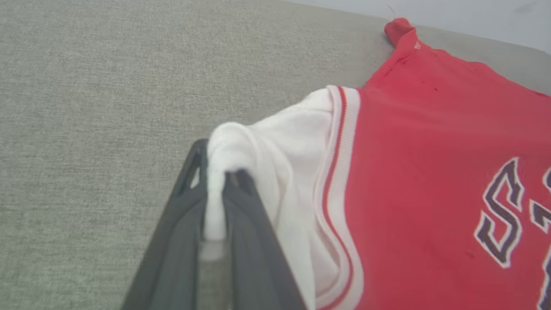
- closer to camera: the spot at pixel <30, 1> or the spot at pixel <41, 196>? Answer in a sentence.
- The spot at pixel <41, 196> is closer to the camera.
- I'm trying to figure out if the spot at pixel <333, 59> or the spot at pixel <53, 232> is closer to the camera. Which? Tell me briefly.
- The spot at pixel <53, 232>.
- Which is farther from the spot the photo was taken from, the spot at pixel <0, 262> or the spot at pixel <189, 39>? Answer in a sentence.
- I'd go with the spot at pixel <189, 39>.
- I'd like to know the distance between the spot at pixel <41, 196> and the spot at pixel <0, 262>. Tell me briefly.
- Somewhere around 3.3 centimetres.
